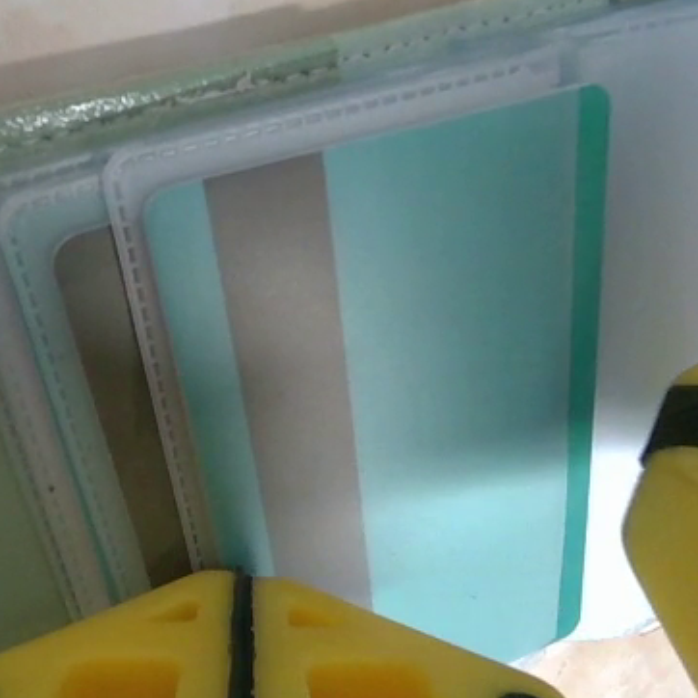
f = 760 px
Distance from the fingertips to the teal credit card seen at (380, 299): 0.042 m.
